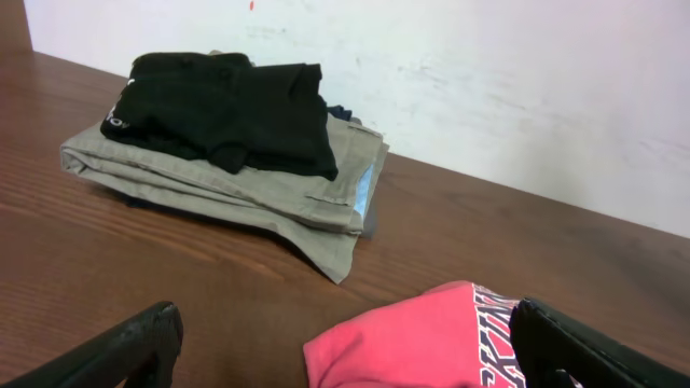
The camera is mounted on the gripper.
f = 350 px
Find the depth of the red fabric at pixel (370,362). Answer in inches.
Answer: 9.8
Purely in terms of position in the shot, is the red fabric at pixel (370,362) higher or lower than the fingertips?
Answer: lower
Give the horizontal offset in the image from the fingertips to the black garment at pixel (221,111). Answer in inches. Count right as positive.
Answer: -4.8
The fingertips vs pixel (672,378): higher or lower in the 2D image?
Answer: higher
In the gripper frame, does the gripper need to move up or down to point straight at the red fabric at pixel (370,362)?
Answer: down
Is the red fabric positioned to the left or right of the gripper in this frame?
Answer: right
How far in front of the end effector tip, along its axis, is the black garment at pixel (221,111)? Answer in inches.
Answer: 10.3
